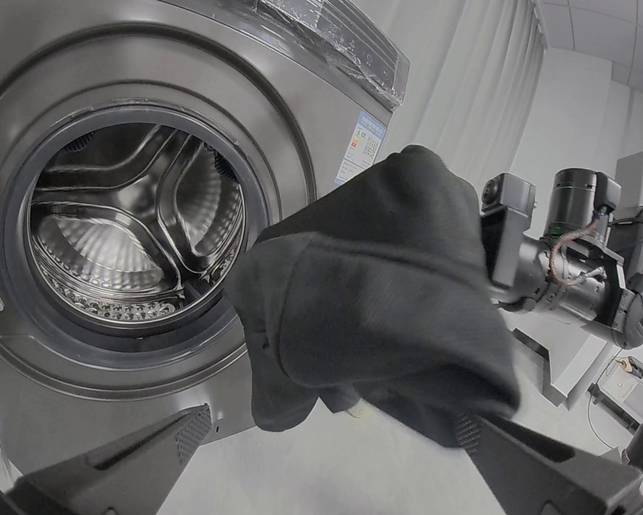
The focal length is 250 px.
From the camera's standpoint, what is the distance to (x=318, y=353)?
10.5cm

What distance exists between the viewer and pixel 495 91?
4.169 ft

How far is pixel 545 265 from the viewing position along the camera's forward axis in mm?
151

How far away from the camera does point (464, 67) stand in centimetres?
101.3

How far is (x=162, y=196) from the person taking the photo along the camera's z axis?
1.571 feet

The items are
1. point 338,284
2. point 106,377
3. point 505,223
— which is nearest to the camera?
point 338,284

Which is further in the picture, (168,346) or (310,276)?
(168,346)

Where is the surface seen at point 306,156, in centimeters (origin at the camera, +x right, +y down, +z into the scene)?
(-1.9, -13.4, 32.5)

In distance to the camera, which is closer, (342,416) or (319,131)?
(319,131)

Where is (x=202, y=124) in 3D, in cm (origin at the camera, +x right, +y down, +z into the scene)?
(-12.2, -14.0, 23.3)

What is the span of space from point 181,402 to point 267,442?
29.7 cm

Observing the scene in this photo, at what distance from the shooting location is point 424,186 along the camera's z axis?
0.120 m

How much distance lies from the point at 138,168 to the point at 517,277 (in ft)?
1.976

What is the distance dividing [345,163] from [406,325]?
322mm

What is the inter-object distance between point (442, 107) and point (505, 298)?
1.249 m

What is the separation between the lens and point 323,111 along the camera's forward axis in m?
0.304

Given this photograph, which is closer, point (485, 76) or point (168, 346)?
point (168, 346)

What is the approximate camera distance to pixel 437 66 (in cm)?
91.9

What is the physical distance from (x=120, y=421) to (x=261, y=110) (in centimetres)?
50.6

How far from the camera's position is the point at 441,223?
0.114 metres

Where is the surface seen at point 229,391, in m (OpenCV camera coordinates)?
(-0.178, 0.256, 0.428)

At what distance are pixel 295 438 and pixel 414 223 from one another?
0.685 meters

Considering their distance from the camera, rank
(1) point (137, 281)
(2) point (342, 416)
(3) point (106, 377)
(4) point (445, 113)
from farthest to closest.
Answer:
(4) point (445, 113), (2) point (342, 416), (1) point (137, 281), (3) point (106, 377)
